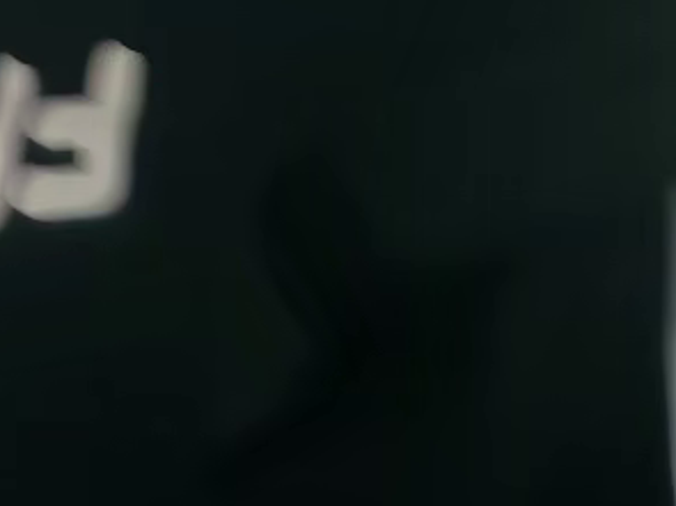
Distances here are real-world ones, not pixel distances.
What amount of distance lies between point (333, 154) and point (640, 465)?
0.107 m

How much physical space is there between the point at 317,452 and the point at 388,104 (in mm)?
85

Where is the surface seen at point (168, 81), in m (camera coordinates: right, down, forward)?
(-0.045, -0.046, 0.371)

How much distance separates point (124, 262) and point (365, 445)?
0.087 meters

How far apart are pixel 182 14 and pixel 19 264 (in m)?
0.080

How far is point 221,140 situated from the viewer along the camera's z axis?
0.357 meters

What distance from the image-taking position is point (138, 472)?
0.335 metres

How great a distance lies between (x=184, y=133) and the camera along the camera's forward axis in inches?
14.27

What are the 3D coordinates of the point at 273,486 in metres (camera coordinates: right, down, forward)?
(-0.015, 0.054, 0.318)

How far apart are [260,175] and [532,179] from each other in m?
0.072

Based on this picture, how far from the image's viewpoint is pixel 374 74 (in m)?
0.342

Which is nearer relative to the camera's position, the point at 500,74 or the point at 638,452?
the point at 638,452

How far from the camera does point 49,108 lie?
1.272 ft

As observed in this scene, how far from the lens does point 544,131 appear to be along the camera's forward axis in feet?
1.034

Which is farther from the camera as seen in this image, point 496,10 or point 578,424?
point 496,10

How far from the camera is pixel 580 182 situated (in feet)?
1.007

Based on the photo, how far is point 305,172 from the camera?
34.1cm

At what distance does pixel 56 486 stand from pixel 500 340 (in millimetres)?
121

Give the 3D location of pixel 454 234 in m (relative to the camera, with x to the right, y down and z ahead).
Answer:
(0.026, -0.004, 0.316)

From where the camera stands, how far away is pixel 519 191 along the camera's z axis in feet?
1.025

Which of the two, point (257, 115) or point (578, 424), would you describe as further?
point (257, 115)
